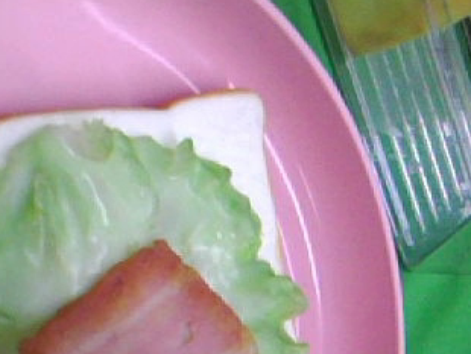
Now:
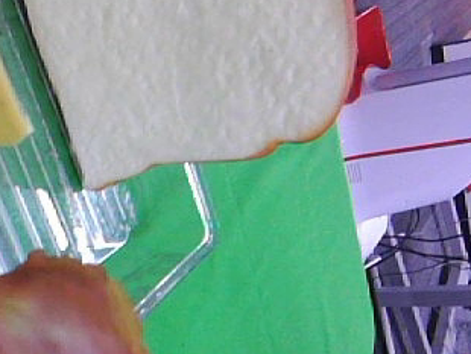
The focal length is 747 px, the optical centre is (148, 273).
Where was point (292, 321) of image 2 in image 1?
out of view
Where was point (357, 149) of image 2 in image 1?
out of view
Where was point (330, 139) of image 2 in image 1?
out of view
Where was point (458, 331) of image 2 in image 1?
out of view
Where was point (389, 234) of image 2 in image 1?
out of view
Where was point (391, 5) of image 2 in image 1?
out of view
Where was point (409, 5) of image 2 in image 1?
out of view
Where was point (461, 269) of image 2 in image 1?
out of view
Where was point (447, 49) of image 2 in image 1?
out of view
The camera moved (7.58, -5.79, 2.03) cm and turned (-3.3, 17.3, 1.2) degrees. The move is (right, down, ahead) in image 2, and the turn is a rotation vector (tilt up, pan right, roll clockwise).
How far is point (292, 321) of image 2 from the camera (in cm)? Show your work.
Match in image 1: out of view, so can't triangulate
Depth by eye ≈ 53.8 cm
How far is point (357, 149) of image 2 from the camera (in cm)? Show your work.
Match in image 1: out of view, so can't triangulate
Depth by eye ≈ 186.0 cm
